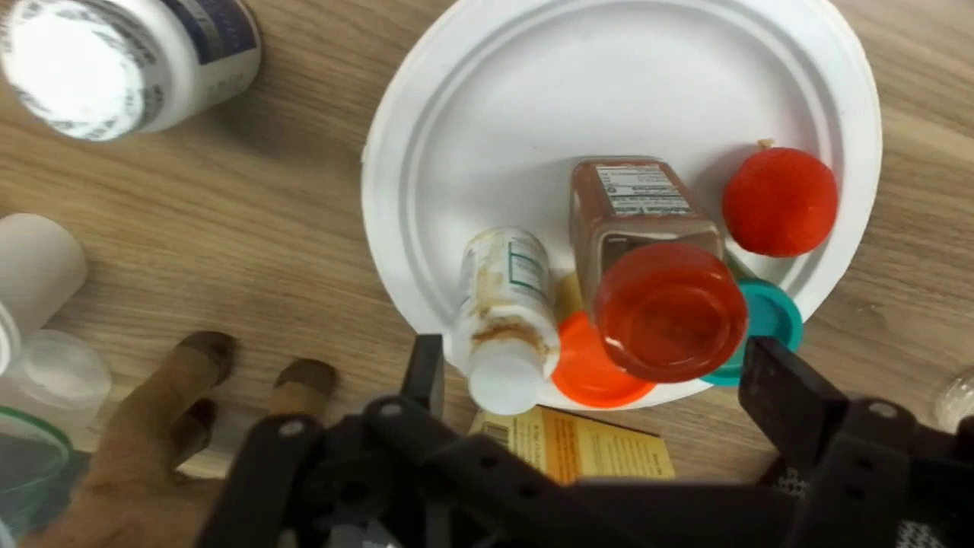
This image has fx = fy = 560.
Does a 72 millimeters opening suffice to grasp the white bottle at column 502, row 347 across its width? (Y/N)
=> Y.
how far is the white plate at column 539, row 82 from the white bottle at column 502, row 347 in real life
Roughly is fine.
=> ~113 millimeters.
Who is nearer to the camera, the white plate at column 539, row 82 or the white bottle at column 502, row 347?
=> The white bottle.
